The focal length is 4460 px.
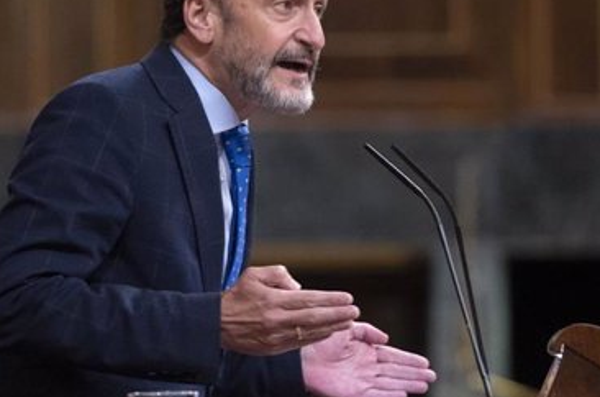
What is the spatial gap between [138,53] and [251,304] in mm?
8527

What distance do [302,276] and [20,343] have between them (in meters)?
8.19

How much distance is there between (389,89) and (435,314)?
1.41m

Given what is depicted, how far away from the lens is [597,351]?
4.58 meters

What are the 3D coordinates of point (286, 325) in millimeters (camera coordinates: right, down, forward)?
(-13, 122, 4301)

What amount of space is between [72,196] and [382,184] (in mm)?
7820

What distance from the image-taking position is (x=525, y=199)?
1260 cm

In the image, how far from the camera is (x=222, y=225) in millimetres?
4992

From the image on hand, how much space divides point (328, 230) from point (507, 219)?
0.51 meters

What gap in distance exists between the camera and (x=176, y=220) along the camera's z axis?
489cm

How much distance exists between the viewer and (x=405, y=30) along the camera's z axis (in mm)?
12913

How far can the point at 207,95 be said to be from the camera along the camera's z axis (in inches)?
205

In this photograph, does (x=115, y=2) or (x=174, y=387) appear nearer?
(x=174, y=387)

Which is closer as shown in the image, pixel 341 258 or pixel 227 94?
pixel 227 94

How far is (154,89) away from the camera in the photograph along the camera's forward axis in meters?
5.07

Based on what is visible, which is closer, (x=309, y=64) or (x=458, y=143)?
(x=309, y=64)

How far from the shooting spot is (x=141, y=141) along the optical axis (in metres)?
4.89

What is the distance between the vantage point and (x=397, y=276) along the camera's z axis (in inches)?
498

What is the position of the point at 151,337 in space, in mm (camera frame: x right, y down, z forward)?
(-149, 139, 4473)

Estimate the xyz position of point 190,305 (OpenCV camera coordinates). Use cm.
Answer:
(-11, 11, 447)

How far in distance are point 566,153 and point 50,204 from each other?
8.01 metres
